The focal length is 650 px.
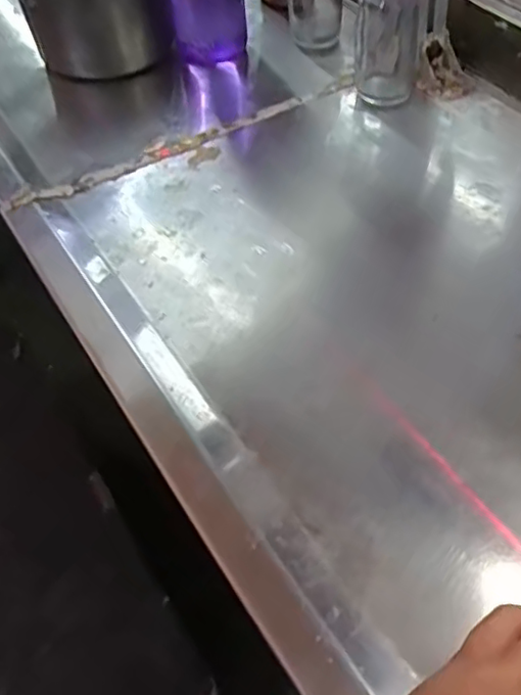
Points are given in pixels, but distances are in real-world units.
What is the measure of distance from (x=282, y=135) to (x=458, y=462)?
35.0 cm

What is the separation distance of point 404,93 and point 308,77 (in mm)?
107

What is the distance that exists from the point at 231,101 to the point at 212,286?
268mm

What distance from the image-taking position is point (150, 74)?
0.627 metres

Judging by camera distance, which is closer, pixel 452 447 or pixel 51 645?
pixel 452 447

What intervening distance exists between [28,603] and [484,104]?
2.111ft

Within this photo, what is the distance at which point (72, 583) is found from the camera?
2.234 ft

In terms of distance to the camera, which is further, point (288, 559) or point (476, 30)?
point (476, 30)

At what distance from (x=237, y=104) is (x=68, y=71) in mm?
152

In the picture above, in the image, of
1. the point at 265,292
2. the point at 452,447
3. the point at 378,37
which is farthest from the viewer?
the point at 378,37

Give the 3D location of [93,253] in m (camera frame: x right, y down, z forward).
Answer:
(-0.111, -0.064, 0.455)

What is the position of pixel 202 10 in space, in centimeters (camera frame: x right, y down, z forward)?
(-4.9, -29.2, 56.0)

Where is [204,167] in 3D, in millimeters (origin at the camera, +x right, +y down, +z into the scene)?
(-43, -145, 523)

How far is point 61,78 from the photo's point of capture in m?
0.606

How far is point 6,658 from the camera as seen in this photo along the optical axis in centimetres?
66.6

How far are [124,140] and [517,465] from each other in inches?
17.56

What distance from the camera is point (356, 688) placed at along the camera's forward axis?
0.907 feet

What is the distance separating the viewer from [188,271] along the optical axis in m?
0.447

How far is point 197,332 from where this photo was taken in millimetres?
413

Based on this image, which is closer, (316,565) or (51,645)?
(316,565)

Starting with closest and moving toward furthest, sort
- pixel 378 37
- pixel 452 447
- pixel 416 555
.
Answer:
pixel 416 555 → pixel 452 447 → pixel 378 37

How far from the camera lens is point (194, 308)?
0.424m

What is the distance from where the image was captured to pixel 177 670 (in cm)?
66.8
